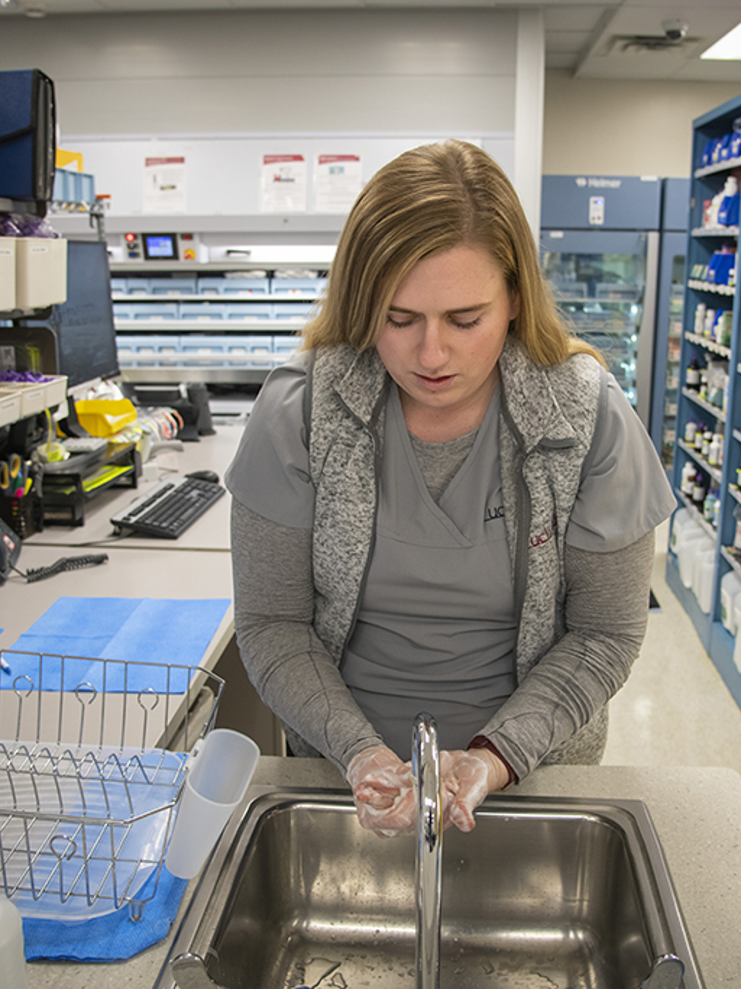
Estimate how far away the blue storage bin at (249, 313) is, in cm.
545.3
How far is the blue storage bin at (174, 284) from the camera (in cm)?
553.1
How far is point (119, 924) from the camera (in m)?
0.993
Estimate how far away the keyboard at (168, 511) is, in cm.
287.5
